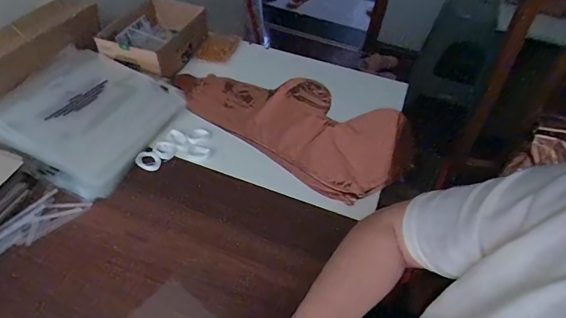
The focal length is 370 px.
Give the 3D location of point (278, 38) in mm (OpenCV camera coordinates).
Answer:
(-10, -259, 788)

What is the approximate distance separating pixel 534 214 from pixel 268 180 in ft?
1.104

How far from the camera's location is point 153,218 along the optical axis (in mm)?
488

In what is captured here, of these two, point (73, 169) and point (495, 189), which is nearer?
point (495, 189)

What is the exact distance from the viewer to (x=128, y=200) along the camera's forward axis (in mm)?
498

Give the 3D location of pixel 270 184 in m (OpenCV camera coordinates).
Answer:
(-0.019, 0.037, 0.532)

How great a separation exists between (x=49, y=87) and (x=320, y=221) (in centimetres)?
46.9

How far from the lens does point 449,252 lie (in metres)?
0.327

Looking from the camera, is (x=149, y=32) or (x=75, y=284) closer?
(x=75, y=284)

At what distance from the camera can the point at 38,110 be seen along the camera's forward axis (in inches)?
21.17

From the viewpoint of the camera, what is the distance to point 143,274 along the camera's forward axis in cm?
43.0

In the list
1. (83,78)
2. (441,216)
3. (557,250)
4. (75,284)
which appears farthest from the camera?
(83,78)

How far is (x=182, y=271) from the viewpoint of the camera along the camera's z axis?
439 millimetres

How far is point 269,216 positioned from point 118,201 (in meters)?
0.207

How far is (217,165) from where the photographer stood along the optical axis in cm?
54.7

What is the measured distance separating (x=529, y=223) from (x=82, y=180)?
502 mm

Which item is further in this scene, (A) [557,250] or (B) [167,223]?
(B) [167,223]

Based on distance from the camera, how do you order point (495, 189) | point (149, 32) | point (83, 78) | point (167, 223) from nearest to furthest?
1. point (495, 189)
2. point (167, 223)
3. point (83, 78)
4. point (149, 32)

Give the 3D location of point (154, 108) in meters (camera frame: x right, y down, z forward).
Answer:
(-0.204, -0.079, 0.576)

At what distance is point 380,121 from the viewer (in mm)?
656

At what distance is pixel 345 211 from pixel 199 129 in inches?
10.30

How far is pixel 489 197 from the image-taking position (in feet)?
1.019

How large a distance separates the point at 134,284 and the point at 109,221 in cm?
9.8
